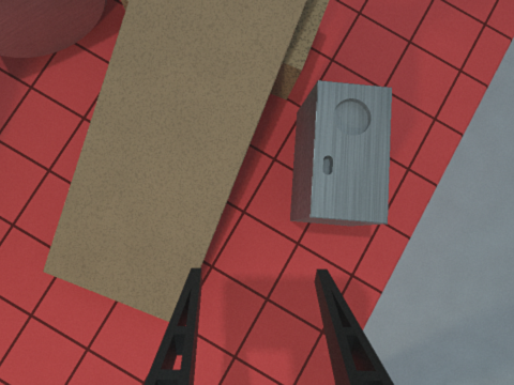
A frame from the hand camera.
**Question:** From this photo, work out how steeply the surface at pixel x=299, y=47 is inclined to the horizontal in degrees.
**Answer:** 0

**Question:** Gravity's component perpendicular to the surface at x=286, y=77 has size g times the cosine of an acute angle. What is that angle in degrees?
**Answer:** 90

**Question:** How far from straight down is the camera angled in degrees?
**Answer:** 9

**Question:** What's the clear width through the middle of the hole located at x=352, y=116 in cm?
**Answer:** 2

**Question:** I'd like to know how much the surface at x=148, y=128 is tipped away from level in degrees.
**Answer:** 17

